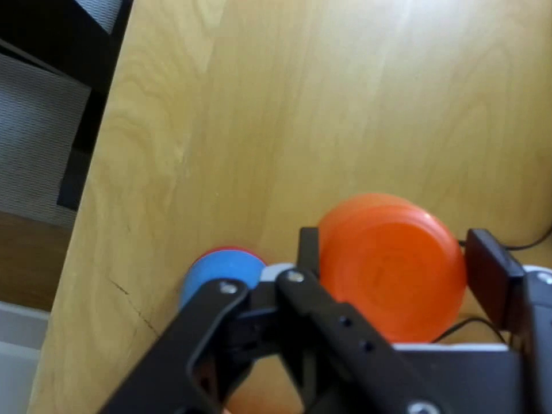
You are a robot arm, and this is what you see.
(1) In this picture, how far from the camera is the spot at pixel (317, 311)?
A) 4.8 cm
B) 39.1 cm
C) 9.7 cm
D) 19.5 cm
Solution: C) 9.7 cm
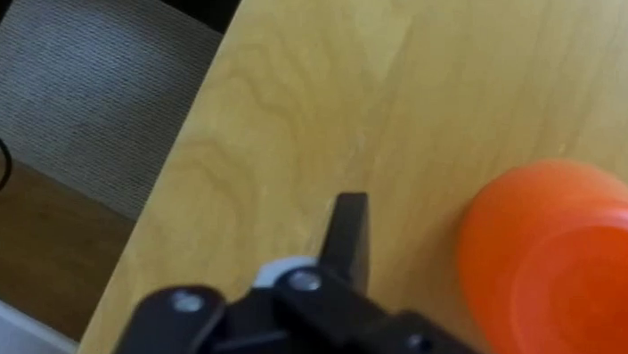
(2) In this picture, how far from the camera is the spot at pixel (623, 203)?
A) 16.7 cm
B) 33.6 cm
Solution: A) 16.7 cm
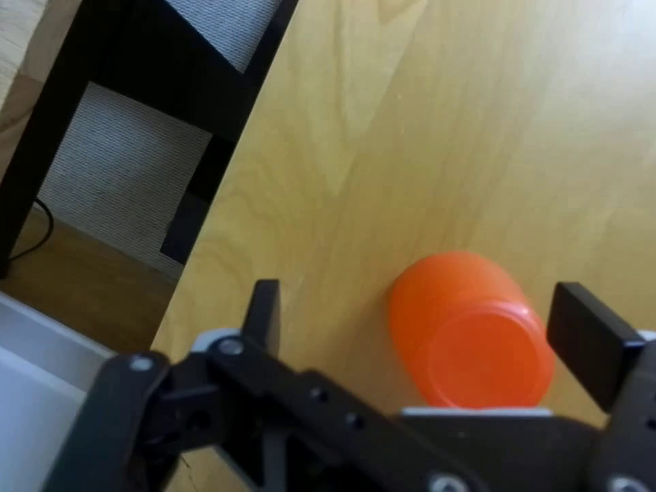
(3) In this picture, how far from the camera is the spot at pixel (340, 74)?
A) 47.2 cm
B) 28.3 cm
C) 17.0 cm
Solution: B) 28.3 cm
